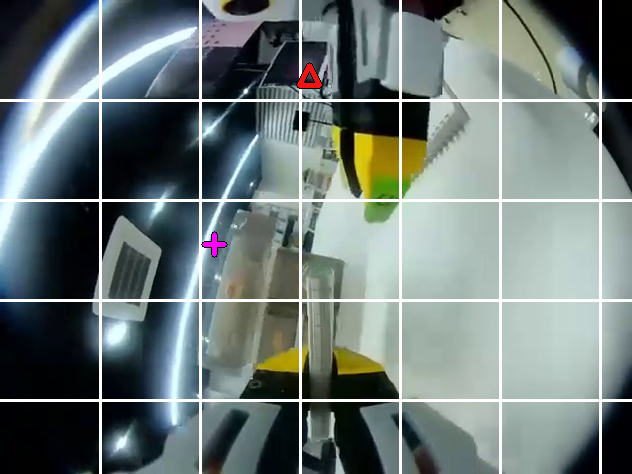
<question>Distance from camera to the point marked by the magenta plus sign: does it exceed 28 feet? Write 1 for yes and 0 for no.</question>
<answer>0</answer>
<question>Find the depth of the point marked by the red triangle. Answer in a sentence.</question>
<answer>In this image, the depth of the point marked by the red triangle is roughly 1.9 feet.</answer>
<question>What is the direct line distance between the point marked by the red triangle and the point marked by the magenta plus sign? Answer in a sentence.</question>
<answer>Going straight from the point marked by the red triangle to the point marked by the magenta plus sign covers 14.9 feet.</answer>
